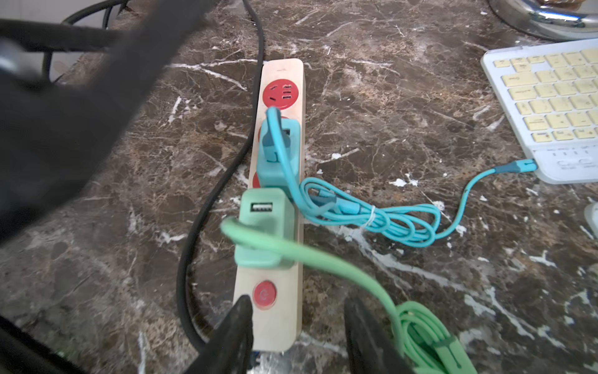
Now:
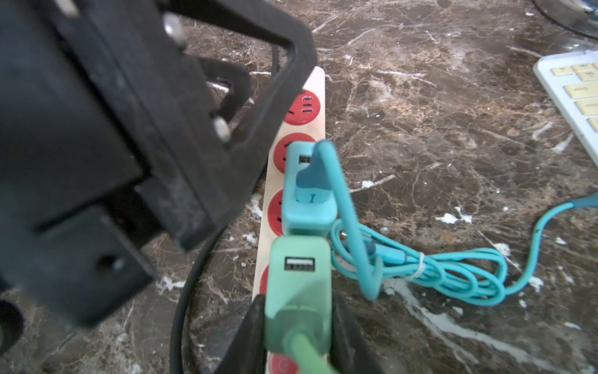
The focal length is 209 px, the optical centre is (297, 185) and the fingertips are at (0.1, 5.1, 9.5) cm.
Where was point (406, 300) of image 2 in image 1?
[361, 245]
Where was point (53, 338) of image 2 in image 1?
[68, 283]
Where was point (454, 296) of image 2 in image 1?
[397, 240]
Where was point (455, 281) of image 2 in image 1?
[398, 228]
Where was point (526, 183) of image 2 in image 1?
[463, 154]
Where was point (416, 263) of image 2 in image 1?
[368, 213]
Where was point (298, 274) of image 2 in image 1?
[259, 213]
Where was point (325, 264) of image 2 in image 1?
[280, 206]
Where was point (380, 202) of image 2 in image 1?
[345, 170]
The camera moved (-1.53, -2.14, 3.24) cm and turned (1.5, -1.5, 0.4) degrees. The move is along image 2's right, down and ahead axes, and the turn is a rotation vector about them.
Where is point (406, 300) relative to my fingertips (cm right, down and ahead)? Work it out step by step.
Match in image 1: (361, 245)
Lens distortion: small
With the camera's turn undone = (361, 245) rotated by (-1.5, 1.5, -0.4) degrees = (368, 251)
Disparity in y = 251 − 300 = -49 px
Pixels from centre = 251 − 185 = 66 px
Depth = (focal length × move down − pixels from centre × move ahead) ÷ disparity = (209 × (-2.14) − 66 × 3.24) ÷ (-49) = (-447.26 − 213.84) ÷ (-49) = -661.1 ÷ (-49) = 13.5 cm
Right of the camera ≈ 7.1 cm
Down from the camera ≈ 6.9 cm
From the fingertips = (right, down, depth) − fingertips = (7.1, 6.9, 13.5) − (0.1, 5.1, 9.5) = (7.0, 1.8, 4.0) cm
Would closing now pinch that exact spot? no
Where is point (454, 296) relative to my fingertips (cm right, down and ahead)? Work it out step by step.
Match in image 1: (397, 240)
Lens distortion: small
With the camera's turn undone = (397, 240) rotated by (-1.5, 1.5, -0.4) degrees = (405, 246)
Disparity in y = 246 − 296 = -50 px
Pixels from centre = 246 − 185 = 61 px
Depth = (focal length × move down − pixels from centre × move ahead) ÷ disparity = (209 × (-2.14) − 61 × 3.24) ÷ (-50) = (-447.26 − 197.64) ÷ (-50) = -644.9 ÷ (-50) = 12.9 cm
Right of the camera ≈ 9.7 cm
Down from the camera ≈ 6.4 cm
From the fingertips = (right, down, depth) − fingertips = (9.7, 6.4, 12.9) − (0.1, 5.1, 9.5) = (9.6, 1.3, 3.4) cm
Would closing now pinch that exact spot? no
